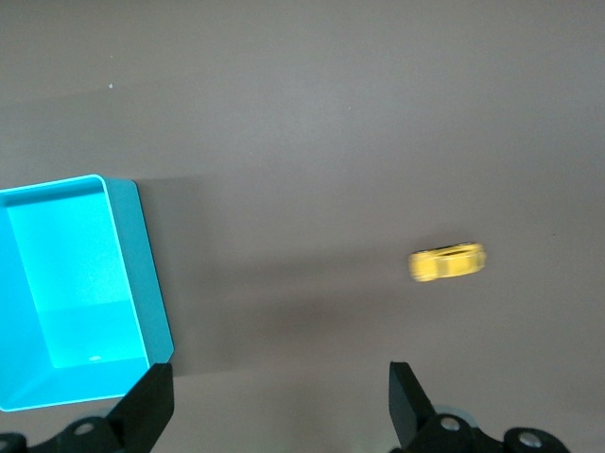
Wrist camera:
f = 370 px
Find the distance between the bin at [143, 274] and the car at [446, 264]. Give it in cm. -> 46.5 centimetres.
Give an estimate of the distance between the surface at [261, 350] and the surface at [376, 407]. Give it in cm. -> 22.5 centimetres.
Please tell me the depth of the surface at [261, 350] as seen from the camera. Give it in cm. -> 62.5 centimetres.
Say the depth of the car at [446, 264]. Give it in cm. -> 56.6 centimetres.
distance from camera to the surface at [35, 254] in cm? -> 60.7 centimetres.
